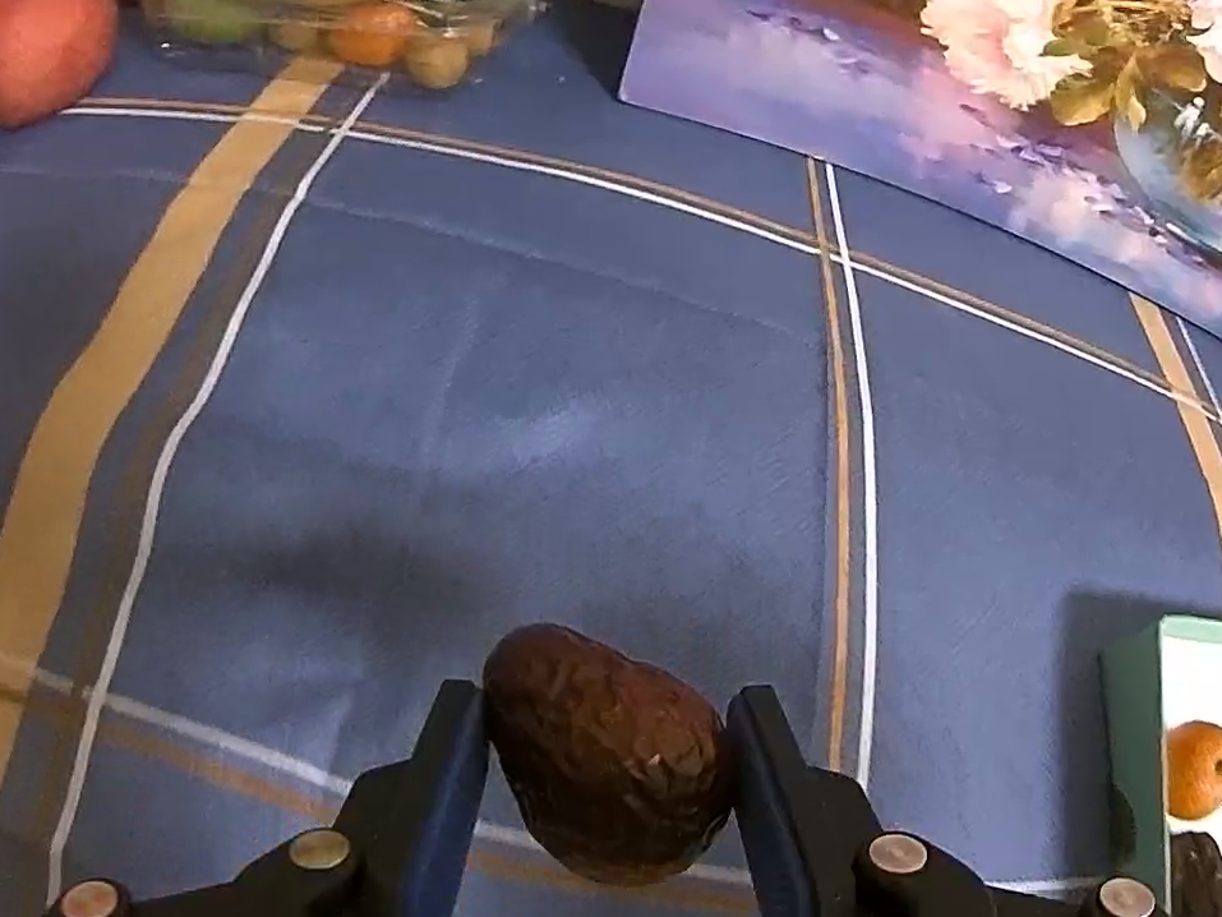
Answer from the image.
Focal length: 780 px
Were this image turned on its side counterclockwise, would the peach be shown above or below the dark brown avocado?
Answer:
below
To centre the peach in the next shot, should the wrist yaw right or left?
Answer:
left
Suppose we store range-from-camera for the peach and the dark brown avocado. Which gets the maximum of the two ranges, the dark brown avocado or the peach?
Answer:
the peach
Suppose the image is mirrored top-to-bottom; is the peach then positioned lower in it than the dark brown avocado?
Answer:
yes
